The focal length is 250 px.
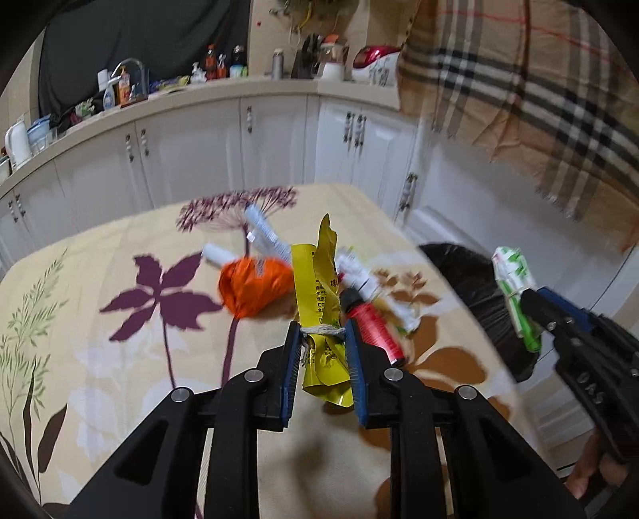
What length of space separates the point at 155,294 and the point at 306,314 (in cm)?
16.7

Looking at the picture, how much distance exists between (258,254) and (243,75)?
147.4cm

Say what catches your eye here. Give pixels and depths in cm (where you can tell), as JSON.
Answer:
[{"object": "yellow wrapper", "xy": [322, 288], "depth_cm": 11.7}, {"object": "table", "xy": [100, 359]}]

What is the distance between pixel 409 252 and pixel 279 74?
142.4 centimetres

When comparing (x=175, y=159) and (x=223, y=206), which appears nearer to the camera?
(x=223, y=206)

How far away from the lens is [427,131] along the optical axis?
0.515 m

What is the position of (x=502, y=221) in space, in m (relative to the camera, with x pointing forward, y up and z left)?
(0.417, 0.100, -0.385)

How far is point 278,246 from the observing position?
205 millimetres

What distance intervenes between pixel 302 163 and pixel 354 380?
1155 mm

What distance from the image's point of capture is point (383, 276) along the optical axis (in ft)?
0.741

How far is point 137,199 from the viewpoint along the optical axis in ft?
2.616

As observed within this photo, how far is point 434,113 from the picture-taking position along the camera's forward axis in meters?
0.425

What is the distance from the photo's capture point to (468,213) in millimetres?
496

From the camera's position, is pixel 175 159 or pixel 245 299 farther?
pixel 175 159

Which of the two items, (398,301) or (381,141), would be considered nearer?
(398,301)

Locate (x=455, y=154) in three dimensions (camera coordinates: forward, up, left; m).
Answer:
(0.471, 0.267, -0.311)

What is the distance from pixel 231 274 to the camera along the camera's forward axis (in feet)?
0.553

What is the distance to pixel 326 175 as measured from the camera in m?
1.058
